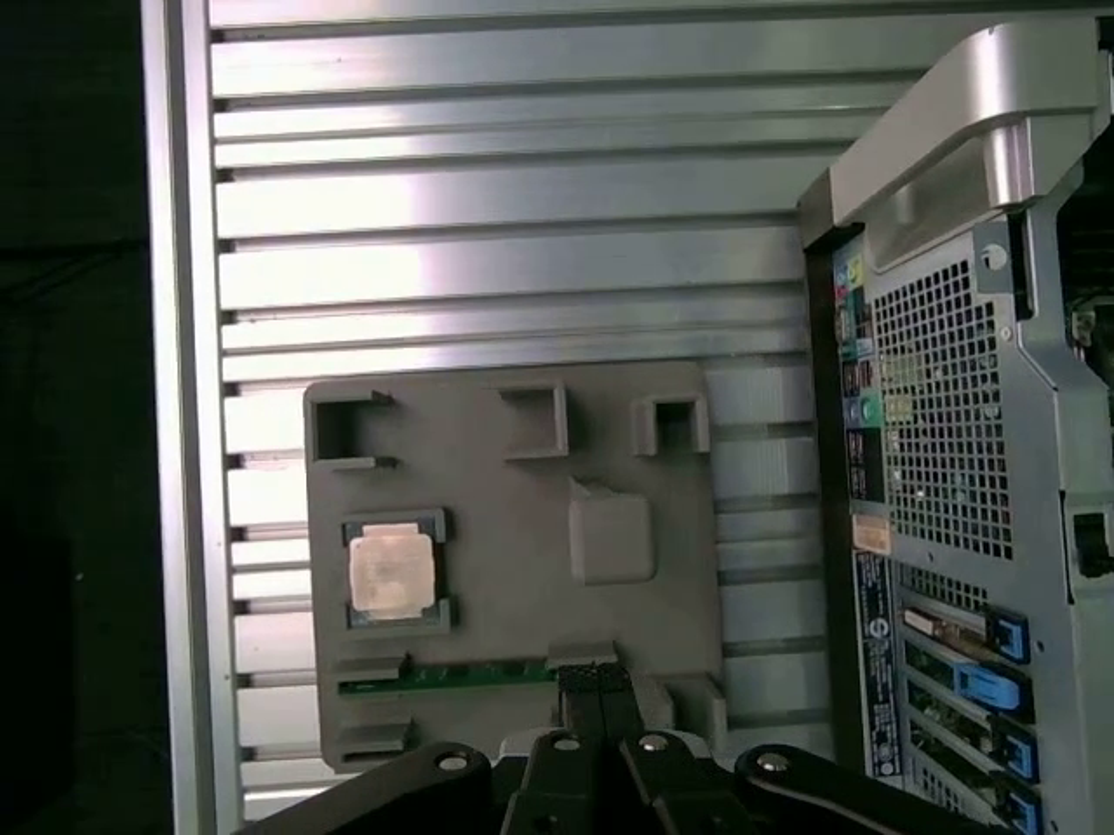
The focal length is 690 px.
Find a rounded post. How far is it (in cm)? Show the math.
Location: (608, 529)
Endpoints: (610, 489), (610, 583)
Size in pixels = 583 - 489 = 94 px
Real size ≈ 3.2 cm
Distance = focal length × real size / size in pixels = 690 × 3.2 / 94 = 23.5 cm
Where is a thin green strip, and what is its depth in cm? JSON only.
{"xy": [469, 672], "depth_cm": 35.7}
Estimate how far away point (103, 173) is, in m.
1.22
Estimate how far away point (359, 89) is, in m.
0.39
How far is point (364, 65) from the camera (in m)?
0.39
